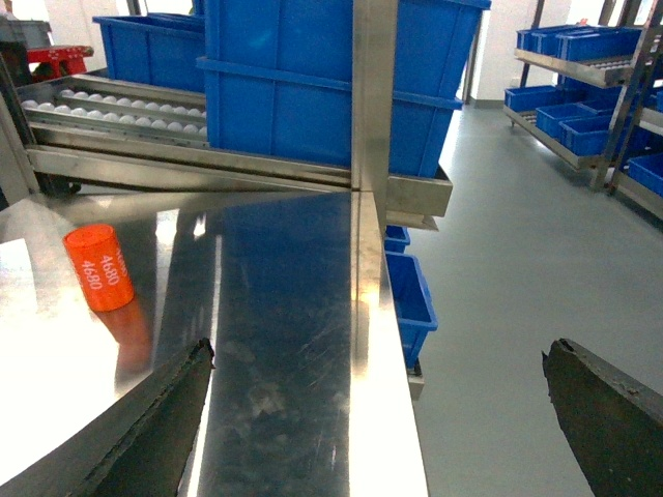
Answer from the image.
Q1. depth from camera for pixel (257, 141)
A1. The camera is 0.797 meters from pixel (257, 141).

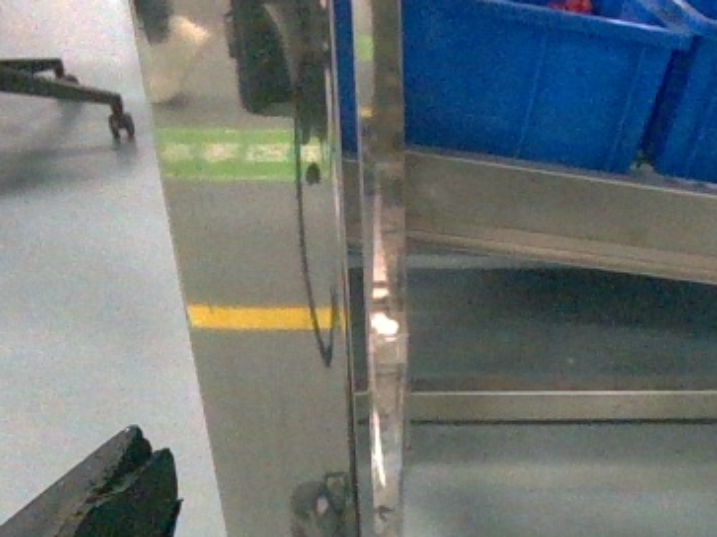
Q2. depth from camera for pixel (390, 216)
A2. The camera is 0.718 meters from pixel (390, 216).

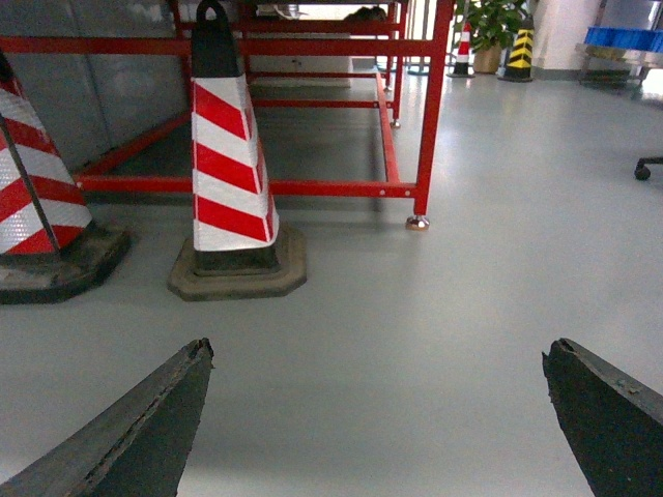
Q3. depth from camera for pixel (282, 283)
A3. The camera is 1.075 meters from pixel (282, 283).

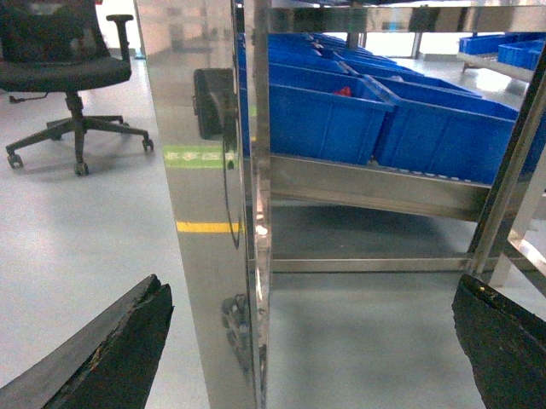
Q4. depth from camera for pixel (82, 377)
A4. The camera is 0.063 meters from pixel (82, 377).

